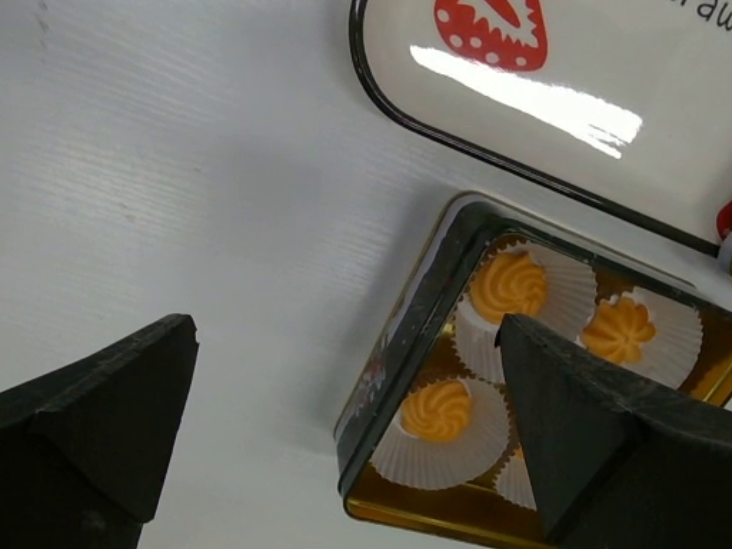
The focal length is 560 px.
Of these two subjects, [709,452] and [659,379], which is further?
[659,379]

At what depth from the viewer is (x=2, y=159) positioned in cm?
24.1

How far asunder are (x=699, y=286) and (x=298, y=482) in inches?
10.41

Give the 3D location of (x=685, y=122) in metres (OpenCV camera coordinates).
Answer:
(0.161, -0.077, 0.277)

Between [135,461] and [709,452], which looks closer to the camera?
[709,452]

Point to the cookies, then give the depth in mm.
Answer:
[508,282], 286 mm

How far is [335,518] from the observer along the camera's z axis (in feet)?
1.173

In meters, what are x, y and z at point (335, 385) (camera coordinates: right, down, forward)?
(-0.017, 0.062, 0.314)

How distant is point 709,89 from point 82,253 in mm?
315

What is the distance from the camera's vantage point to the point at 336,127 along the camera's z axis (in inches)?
10.05

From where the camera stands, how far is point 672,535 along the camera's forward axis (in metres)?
0.070

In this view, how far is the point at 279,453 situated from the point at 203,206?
15.5 cm

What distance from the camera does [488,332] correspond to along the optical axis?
299 millimetres

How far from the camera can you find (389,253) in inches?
11.26

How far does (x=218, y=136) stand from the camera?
0.250 m

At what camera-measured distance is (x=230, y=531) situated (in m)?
0.349

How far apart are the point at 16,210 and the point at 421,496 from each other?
24.9cm
